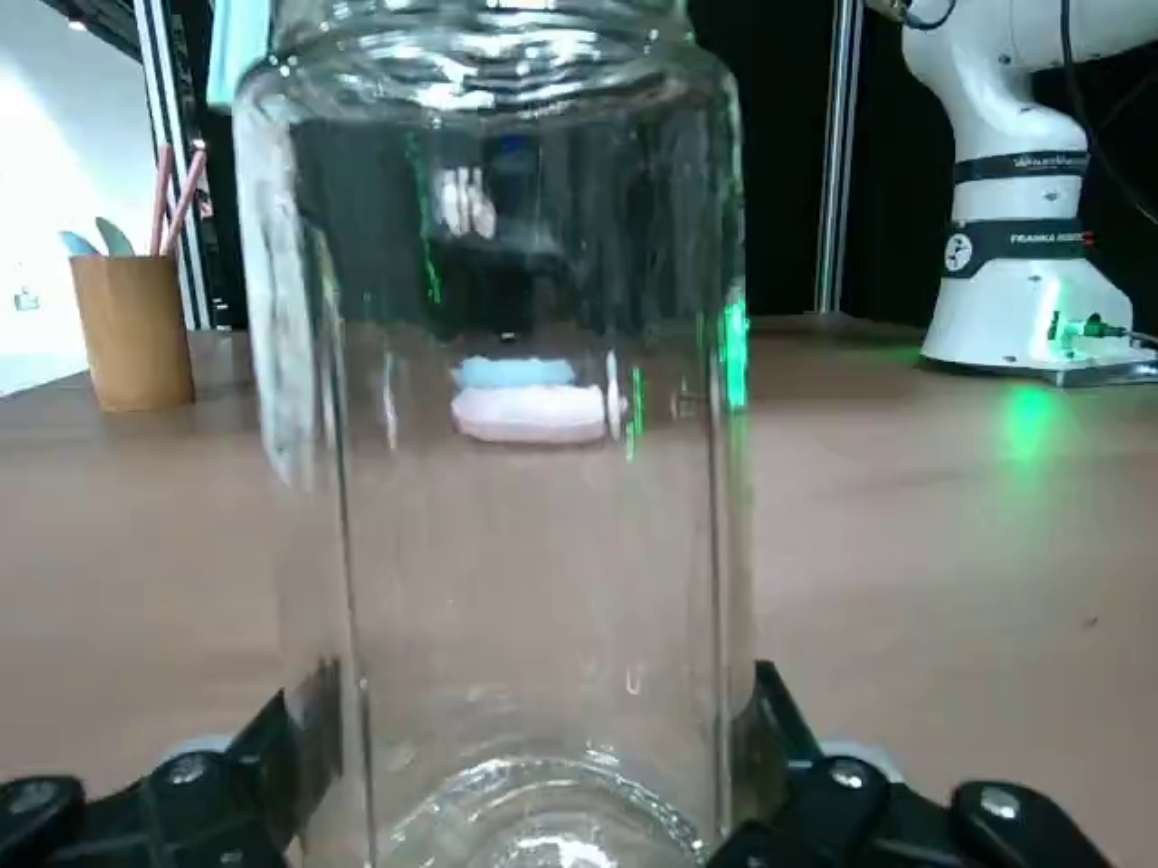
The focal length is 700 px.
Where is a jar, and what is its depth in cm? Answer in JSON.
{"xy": [493, 212], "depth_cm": 10.1}
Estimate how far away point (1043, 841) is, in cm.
8.3
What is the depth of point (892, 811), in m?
0.093
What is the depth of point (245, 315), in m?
1.188
